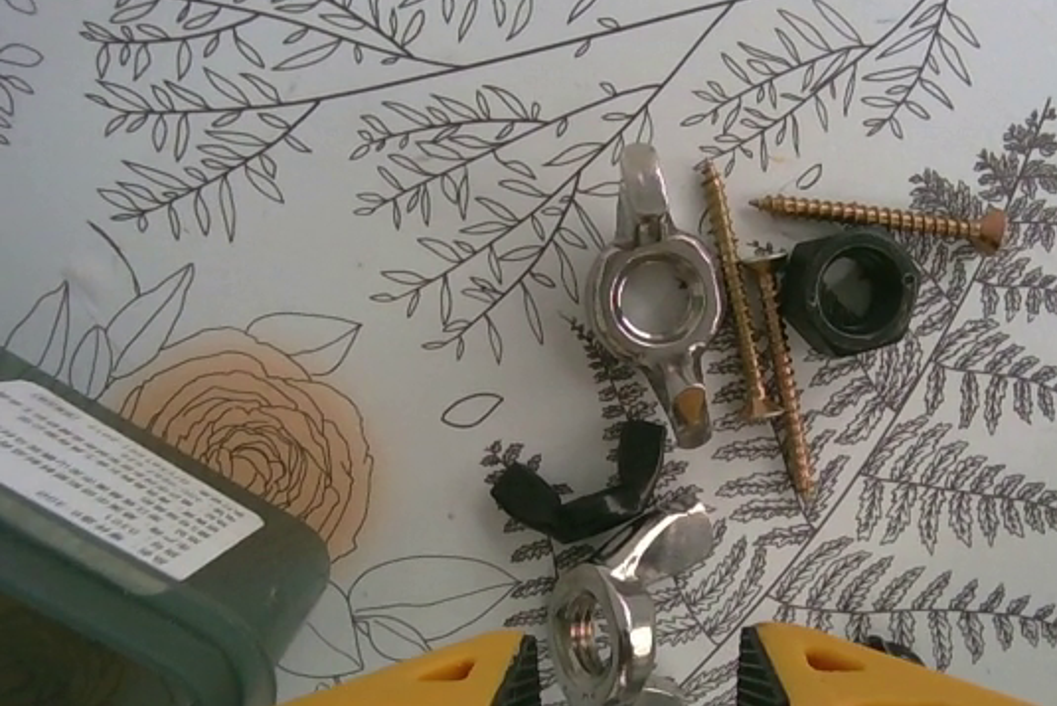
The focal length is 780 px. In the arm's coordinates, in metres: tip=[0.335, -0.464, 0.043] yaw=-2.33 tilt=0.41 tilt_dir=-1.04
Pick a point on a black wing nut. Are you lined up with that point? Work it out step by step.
Black wing nut: at (579, 517)
Where the gripper would land: (625, 616)
Offset right in the image ~ -0.007 m
Offset up in the image ~ 0.013 m
Image right, in the arm's axes = (cos(yaw), sin(yaw)) = (cos(-2.33), sin(-2.33)) = (-0.688, -0.725)
Image up, in the arm's axes = (-sin(yaw), cos(yaw)) = (0.725, -0.688)
Move = offset right * image right + offset up * image up = -0.007 * (-0.688, -0.725) + 0.013 * (0.725, -0.688) = (0.014, -0.004) m
New position = tip + move = (0.335, -0.464) + (0.014, -0.004) = (0.349, -0.468) m
Distance to move = sqrt(0.014**2 + (-0.004)**2) = 0.015 m
Lined up (within 0.02 m)? 0.015 < 0.02, so yes
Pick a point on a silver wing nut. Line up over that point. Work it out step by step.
Silver wing nut: at (609, 637)
Where the gripper would land: (625, 616)
Offset right in the image ~ -0.002 m
Offset up in the image ~ -0.006 m
Image right, in the arm's axes = (cos(yaw), sin(yaw)) = (cos(-2.33), sin(-2.33)) = (-0.688, -0.725)
Image up, in the arm's axes = (-sin(yaw), cos(yaw)) = (0.725, -0.688)
Move = offset right * image right + offset up * image up = -0.002 * (-0.688, -0.725) + (-0.006) * (0.725, -0.688) = (-0.003, 0.006) m
New position = tip + move = (0.335, -0.464) + (-0.003, 0.006) = (0.332, -0.458) m
Distance to move = sqrt((-0.003)**2 + 0.006**2) = 0.007 m
Lined up to begin with (within 0.02 m)? 0.007 < 0.02, so yes
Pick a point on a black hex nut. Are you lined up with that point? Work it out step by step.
Black hex nut: at (848, 287)
Where the gripper would land: (625, 616)
Offset right in the image ~ 0.037 m
Offset up in the image ~ 0.046 m
Image right, in the arm's axes = (cos(yaw), sin(yaw)) = (cos(-2.33), sin(-2.33)) = (-0.688, -0.725)
Image up, in the arm's axes = (-sin(yaw), cos(yaw)) = (0.725, -0.688)
Move = offset right * image right + offset up * image up = 0.037 * (-0.688, -0.725) + 0.046 * (0.725, -0.688) = (0.008, -0.058) m
New position = tip + move = (0.335, -0.464) + (0.008, -0.058) = (0.343, -0.522) m
Distance to move = sqrt(0.008**2 + (-0.058)**2) = 0.059 m
Lined up (within 0.02 m)? 0.059 >= 0.02, so no
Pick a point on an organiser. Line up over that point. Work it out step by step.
Organiser: at (119, 592)
Where the gripper would land: (625, 616)
Offset right in the image ~ -0.050 m
Offset up in the image ~ 0.017 m
Image right, in the arm's axes = (cos(yaw), sin(yaw)) = (cos(-2.33), sin(-2.33)) = (-0.688, -0.725)
Image up, in the arm's axes = (-sin(yaw), cos(yaw)) = (0.725, -0.688)
Move = offset right * image right + offset up * image up = -0.050 * (-0.688, -0.725) + 0.017 * (0.725, -0.688) = (0.047, 0.025) m
New position = tip + move = (0.335, -0.464) + (0.047, 0.025) = (0.382, -0.439) m
Distance to move = sqrt(0.047**2 + 0.025**2) = 0.053 m
Lined up to begin with (within 0.02 m)? 0.053 >= 0.02, so no
